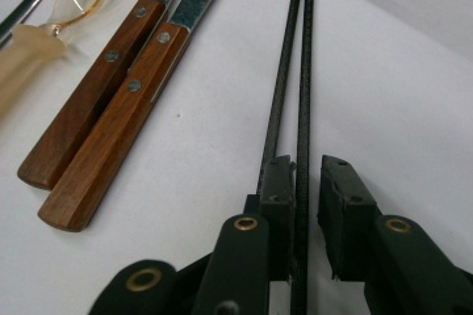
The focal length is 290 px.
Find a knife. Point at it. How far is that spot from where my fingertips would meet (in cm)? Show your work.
Where the fingertips would meet: pixel (299, 174), depth ≈ 11.2 cm
Knife: pixel (67, 210), depth ≈ 10.5 cm
Ahead = object depth - fingertip depth = 10.5 - 11.2 = -0.7 cm
Right of the fingertips ≈ -8.6 cm
Down from the fingertips ≈ 1.3 cm
Straight-line distance = √(ahead² + right² + down²) = √((-0.7)² + (-8.6)² + 1.3²) = 8.7 cm
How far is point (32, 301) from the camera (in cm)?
10.3
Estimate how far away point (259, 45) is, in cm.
13.8
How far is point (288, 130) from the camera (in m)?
0.125
